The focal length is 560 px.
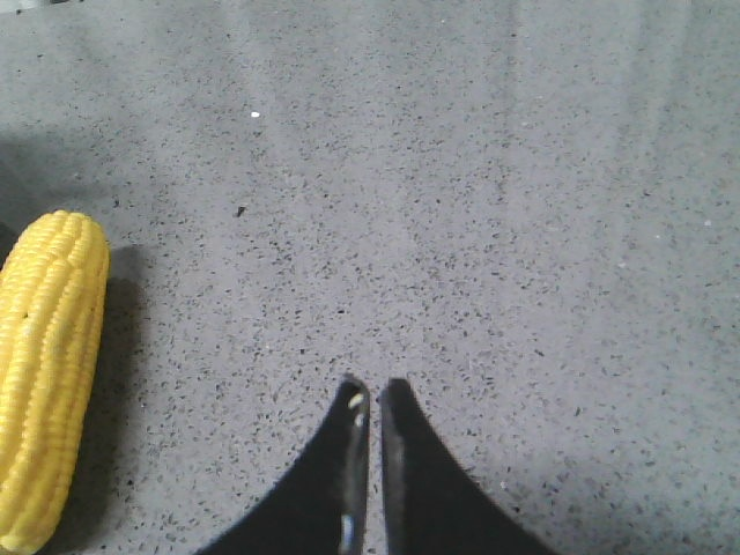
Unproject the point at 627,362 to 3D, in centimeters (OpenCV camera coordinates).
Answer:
(10.6, 4.1, 23.9)

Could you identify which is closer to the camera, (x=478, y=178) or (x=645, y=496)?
(x=645, y=496)

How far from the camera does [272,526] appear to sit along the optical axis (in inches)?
2.62

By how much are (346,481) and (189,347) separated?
0.695 ft

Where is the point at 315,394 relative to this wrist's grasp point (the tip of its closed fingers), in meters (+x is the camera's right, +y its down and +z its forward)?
(-0.026, 0.024, 0.128)

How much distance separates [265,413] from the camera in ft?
0.794

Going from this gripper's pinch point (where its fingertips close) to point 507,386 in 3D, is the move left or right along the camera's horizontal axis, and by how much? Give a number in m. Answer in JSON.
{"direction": "right", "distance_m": 0.055}

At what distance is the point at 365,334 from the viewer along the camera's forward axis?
10.36 inches

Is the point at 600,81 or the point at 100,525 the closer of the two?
the point at 100,525

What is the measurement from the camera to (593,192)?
0.309m

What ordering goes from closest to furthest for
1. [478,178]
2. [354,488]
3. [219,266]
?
[354,488], [219,266], [478,178]

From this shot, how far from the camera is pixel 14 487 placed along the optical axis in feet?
0.620

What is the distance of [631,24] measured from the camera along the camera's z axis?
16.72 inches

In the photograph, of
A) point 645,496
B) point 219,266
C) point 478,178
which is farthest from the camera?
point 478,178

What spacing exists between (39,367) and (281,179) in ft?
0.574

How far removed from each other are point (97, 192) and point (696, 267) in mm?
343

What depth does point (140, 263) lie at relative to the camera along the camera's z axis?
12.33 inches

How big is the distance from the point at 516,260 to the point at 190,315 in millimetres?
165

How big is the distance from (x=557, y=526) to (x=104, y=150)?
35.9 cm

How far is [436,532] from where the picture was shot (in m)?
0.065

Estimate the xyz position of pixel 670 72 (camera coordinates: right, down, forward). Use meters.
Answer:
(0.196, -0.128, 0.378)

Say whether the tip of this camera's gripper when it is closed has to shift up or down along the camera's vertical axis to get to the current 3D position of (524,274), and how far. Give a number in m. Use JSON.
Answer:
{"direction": "up", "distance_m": 0.027}

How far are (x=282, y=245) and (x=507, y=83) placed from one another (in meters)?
0.200

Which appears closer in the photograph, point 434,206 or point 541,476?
point 541,476

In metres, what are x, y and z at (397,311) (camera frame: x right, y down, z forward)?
(0.011, 0.022, 0.270)

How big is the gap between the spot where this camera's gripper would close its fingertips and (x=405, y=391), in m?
0.017

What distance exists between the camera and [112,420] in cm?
24.8
